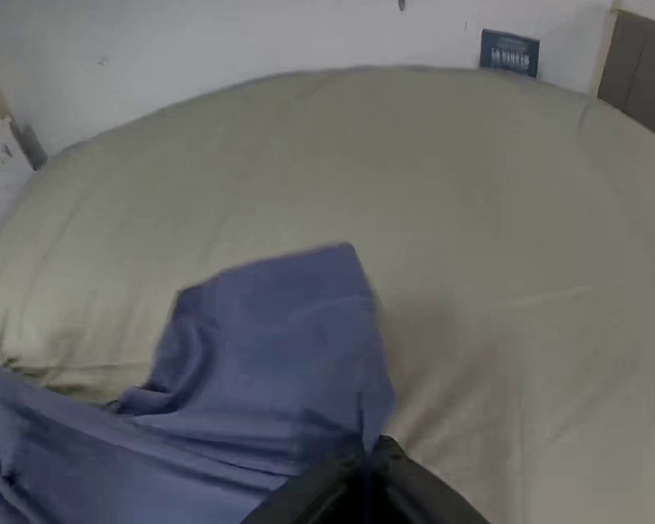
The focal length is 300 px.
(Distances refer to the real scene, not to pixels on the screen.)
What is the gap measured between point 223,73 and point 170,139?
1.425ft

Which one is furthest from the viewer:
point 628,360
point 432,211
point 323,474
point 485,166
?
point 485,166

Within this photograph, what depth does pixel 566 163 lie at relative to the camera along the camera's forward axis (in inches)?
11.73

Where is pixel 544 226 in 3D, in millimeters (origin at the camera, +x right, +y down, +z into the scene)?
(202, -41, 234)

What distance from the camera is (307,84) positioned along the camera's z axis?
62.4 cm

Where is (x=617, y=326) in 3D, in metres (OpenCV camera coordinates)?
(0.227, 0.042, 0.158)

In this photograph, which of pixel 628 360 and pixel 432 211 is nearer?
pixel 628 360

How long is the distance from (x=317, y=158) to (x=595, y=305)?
33.1 centimetres

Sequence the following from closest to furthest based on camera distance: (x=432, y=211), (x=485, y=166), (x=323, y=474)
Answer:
1. (x=323, y=474)
2. (x=432, y=211)
3. (x=485, y=166)

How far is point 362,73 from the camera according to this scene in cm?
64.6

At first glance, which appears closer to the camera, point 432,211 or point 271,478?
point 271,478

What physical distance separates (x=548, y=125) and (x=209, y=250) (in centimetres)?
52.5

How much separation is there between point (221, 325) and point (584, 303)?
286 millimetres

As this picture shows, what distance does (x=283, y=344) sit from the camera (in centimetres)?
19.5

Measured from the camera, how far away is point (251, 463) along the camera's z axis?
6.05 inches

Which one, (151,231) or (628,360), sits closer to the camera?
(628,360)

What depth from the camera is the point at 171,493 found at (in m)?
0.15

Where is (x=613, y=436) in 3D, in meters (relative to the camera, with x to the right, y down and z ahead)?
(0.189, 0.110, 0.112)

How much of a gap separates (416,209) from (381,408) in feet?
0.60

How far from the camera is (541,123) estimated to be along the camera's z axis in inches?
15.02

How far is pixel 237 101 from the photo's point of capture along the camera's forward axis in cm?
62.1

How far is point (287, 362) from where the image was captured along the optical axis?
0.19 meters

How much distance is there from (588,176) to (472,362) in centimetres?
31.3
